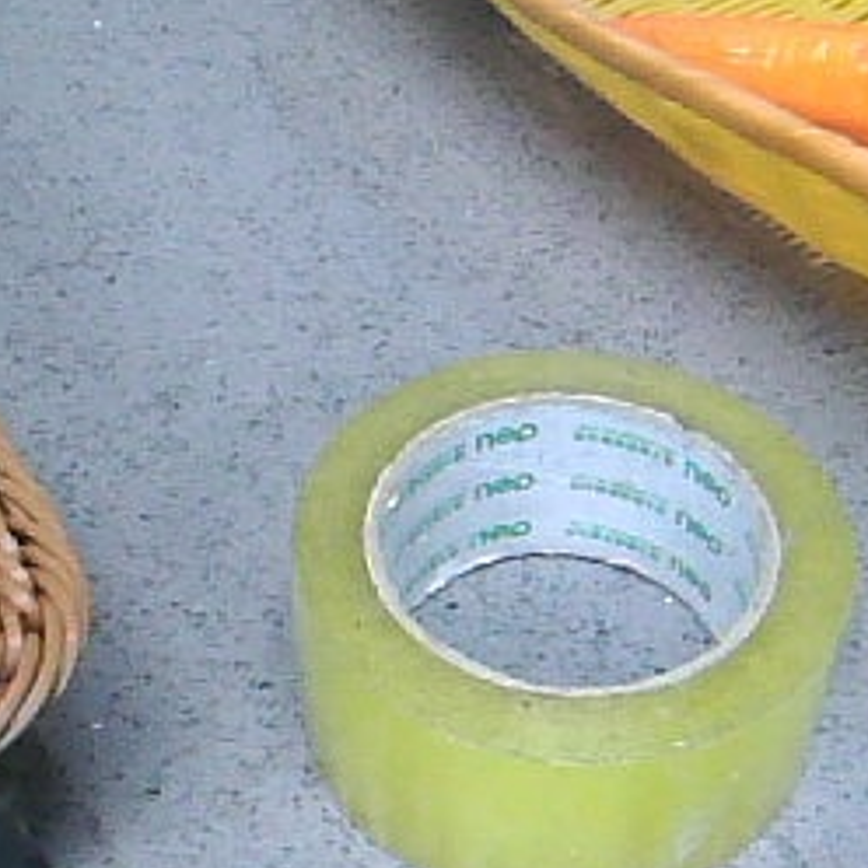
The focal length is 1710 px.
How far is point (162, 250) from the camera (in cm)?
46.1
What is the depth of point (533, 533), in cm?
39.2
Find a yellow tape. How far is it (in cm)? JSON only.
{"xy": [523, 792], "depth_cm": 30.6}
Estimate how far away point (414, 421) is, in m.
0.354
